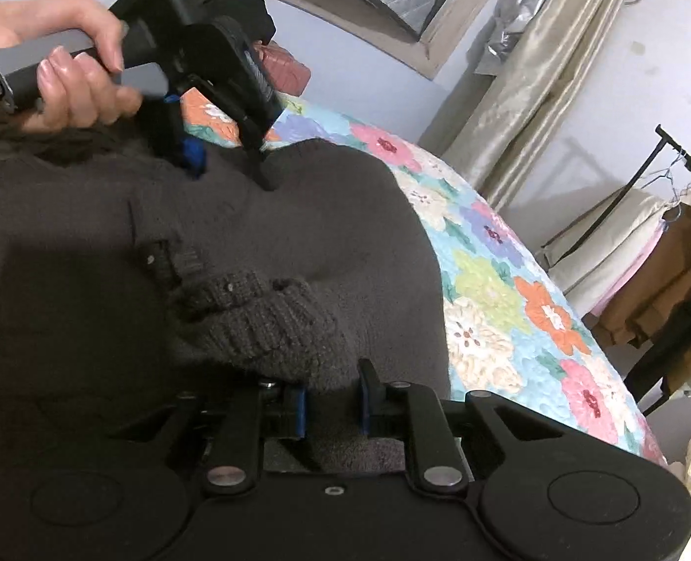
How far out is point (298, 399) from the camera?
100 mm

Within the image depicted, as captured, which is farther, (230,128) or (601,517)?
(230,128)

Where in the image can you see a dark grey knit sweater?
(287, 220)

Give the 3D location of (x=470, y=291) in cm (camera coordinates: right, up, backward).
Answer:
(14.9, -1.3, -42.1)

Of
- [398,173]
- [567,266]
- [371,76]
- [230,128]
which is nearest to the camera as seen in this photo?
[230,128]

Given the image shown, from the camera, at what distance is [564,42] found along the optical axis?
2.702ft

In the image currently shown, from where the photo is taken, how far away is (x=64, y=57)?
0.416 feet

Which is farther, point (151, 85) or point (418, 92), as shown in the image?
point (418, 92)

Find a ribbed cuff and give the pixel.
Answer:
(258, 319)

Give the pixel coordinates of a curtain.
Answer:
(534, 68)

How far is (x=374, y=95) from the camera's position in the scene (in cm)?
109.4

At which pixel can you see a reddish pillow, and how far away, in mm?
[283,68], 626 mm

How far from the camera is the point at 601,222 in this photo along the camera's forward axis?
2.879 ft

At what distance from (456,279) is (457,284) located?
11 mm

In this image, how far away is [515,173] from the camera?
116.9 cm

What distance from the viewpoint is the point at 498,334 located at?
383 mm

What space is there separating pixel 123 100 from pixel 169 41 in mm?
48

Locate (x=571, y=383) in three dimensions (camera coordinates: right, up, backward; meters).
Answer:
(0.297, -0.133, -0.399)

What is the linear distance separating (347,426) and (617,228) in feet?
3.273

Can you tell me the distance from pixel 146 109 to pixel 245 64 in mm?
84

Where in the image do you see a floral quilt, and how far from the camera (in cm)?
(509, 290), 49.5 cm

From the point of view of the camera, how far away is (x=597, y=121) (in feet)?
3.385
